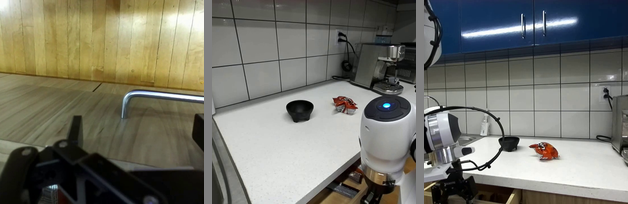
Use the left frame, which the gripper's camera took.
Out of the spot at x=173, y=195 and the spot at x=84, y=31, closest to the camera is the spot at x=173, y=195.
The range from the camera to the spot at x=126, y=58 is 90.6 cm.
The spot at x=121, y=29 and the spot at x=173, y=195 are 86.6 cm apart.
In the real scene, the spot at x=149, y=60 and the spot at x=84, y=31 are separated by 31.7 cm, point to point.
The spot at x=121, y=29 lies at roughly 87.3 cm from the camera.
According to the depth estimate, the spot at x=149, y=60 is 88.4 cm from the camera.
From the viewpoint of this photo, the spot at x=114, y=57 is 91.6 cm away.
